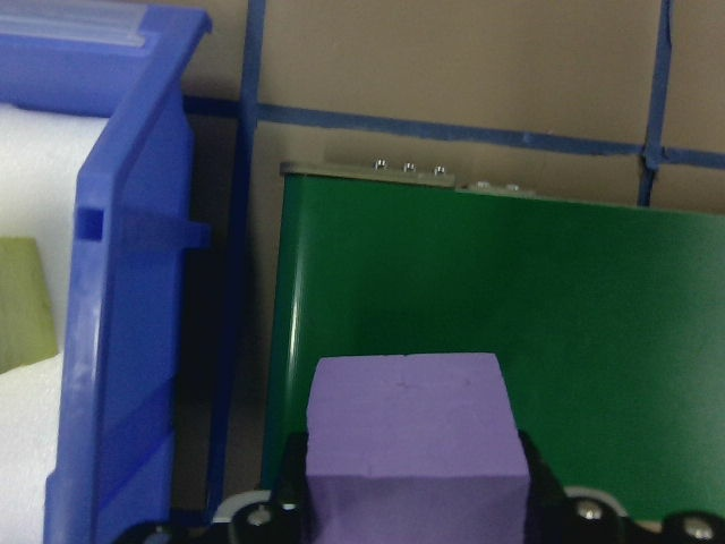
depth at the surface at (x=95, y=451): 17.5 centimeters.
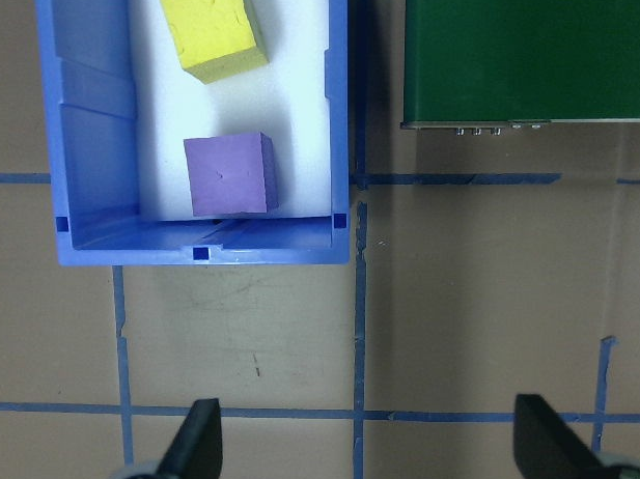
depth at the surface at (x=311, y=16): 40.1 centimeters.
